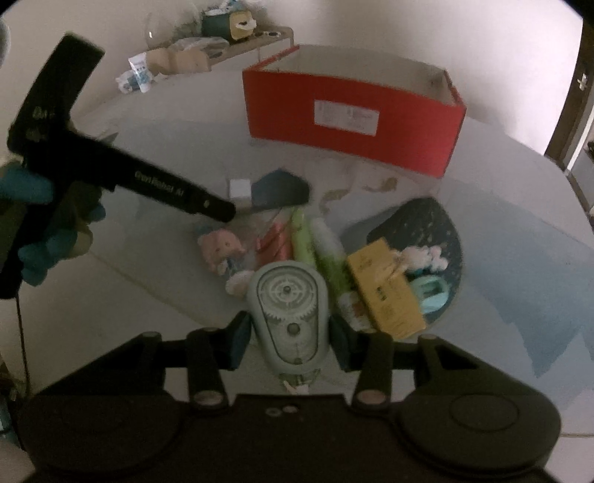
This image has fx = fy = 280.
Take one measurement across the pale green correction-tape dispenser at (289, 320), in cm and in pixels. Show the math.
True size: about 7.1 cm
Edge pixels: (283, 261), (296, 384)
Size in the image = sqrt((296 - 283)^2 + (384 - 261)^2) = 124 px
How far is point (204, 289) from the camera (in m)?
0.225
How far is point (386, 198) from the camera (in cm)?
28.5
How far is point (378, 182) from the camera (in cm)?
30.2
